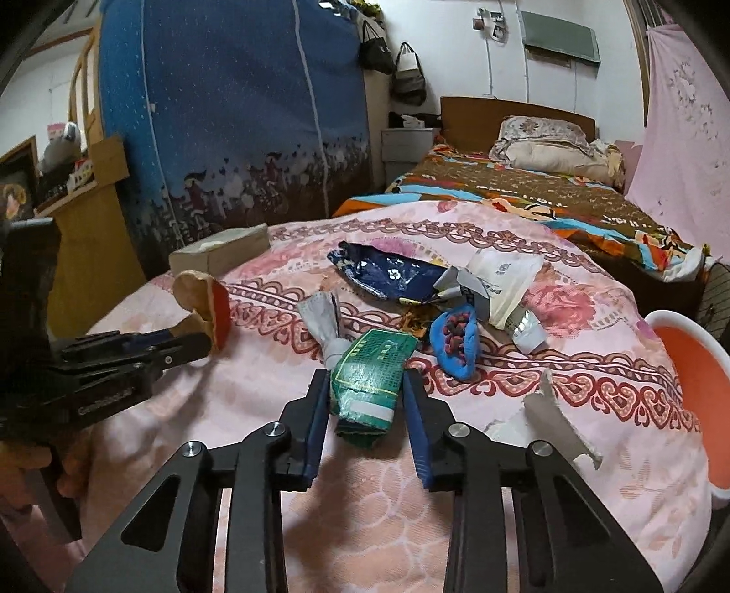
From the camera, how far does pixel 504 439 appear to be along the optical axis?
9.7cm

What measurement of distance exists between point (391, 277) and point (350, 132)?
1.592 m

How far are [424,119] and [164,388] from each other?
254.6 centimetres

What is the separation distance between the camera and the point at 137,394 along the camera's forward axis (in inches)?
3.79

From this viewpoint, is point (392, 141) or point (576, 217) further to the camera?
point (392, 141)

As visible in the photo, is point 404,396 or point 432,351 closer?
point 404,396

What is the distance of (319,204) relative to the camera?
4.254 feet

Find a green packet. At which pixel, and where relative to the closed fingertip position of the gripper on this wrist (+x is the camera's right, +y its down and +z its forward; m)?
(372,380), offset (0.003, -0.005, -0.015)

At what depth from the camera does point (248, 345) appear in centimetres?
18.6

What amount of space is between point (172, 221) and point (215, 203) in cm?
15.4

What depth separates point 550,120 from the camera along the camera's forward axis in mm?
1406

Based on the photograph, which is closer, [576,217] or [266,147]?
[576,217]

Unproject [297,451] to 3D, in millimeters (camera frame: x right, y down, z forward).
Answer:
(-19, 43, 72)

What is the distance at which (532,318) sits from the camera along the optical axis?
0.513ft

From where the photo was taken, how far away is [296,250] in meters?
0.322

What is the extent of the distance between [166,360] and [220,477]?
0.370 ft

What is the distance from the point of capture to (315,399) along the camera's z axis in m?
0.097

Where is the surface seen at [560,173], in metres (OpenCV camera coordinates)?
(1.339, -0.880, 1.385)
